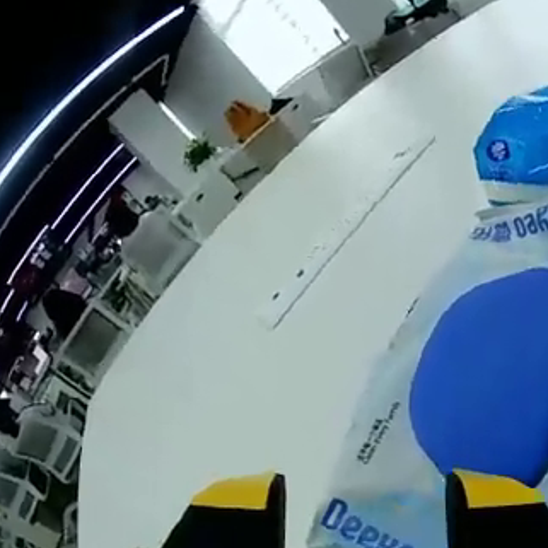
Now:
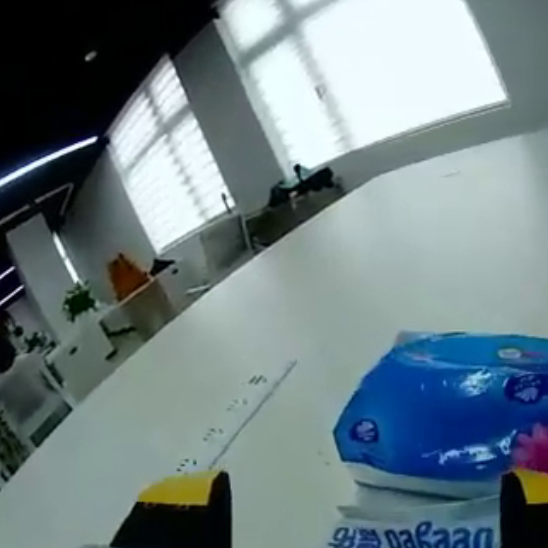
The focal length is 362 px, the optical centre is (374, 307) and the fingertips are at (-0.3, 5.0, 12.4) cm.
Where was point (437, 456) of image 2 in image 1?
out of view
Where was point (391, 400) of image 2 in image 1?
[516, 125]
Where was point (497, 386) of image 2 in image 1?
out of view
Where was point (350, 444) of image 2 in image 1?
[487, 161]
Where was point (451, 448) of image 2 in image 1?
out of view
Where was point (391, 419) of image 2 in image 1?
[517, 139]
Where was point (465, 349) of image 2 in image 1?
out of view
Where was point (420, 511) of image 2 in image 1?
[540, 201]
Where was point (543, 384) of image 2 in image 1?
out of view
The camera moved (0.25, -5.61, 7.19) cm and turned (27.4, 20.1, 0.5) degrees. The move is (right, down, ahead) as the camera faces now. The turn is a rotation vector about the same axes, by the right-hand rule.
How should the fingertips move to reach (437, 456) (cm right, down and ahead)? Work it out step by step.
In image 1: out of view, so can't triangulate
Depth ≈ 16.6 cm
Right of the camera ≈ 3.1 cm
Down from the camera ≈ 7.4 cm
Offset = (right, down, depth) − fingertips = (3.1, 7.4, 16.6) − (-0.3, 5.0, 12.4) = (3.4, 2.4, 4.2) cm
Between the fingers? no
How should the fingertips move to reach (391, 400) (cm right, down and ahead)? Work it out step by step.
In image 1: (516, 125)
Lens distortion: too large to triangulate
Depth ≈ 18.1 cm
Right of the camera ≈ 0.9 cm
Down from the camera ≈ 4.8 cm
Offset = (right, down, depth) − fingertips = (0.9, 4.8, 18.1) − (-0.3, 5.0, 12.4) = (1.2, -0.2, 5.7) cm
Between the fingers? no
